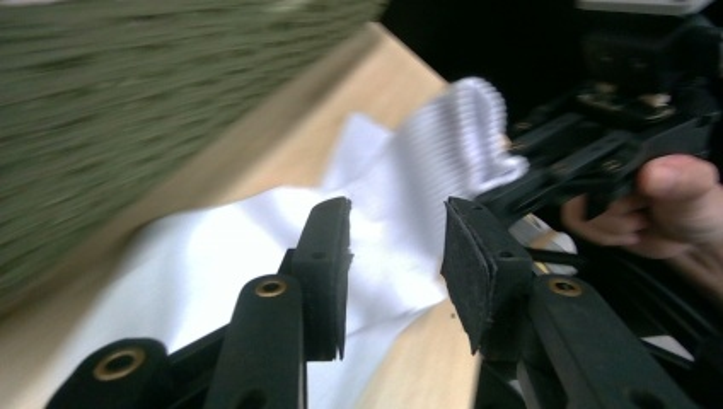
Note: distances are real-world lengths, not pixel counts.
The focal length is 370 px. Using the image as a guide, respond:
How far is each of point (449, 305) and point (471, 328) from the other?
6.21 inches

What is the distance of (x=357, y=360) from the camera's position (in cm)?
17.8

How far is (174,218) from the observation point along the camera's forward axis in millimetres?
168

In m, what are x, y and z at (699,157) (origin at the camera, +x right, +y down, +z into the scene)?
(0.170, -0.024, 0.185)

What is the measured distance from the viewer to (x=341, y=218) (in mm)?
92

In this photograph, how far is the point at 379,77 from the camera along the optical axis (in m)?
0.33

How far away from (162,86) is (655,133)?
0.718 ft

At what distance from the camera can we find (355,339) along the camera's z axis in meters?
0.18

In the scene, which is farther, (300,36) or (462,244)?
(300,36)

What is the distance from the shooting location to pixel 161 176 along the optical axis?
169 millimetres

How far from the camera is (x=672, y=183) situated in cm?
17.6

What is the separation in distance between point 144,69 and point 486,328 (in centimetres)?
11.7

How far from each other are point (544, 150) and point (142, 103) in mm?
200

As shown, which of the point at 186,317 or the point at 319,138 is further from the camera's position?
the point at 319,138

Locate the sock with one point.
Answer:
(401, 195)

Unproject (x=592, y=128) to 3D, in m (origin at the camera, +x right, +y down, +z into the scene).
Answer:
(0.132, -0.043, 0.210)

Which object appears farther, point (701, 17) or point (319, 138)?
point (319, 138)

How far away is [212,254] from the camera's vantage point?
169 millimetres
